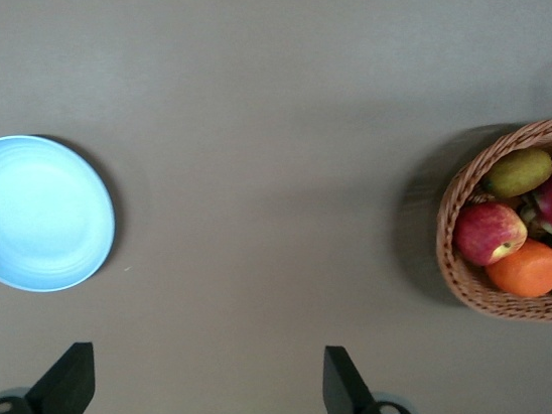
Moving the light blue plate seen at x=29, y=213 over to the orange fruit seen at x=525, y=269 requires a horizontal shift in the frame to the right.
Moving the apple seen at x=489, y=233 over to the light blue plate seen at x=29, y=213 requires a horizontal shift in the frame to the left.
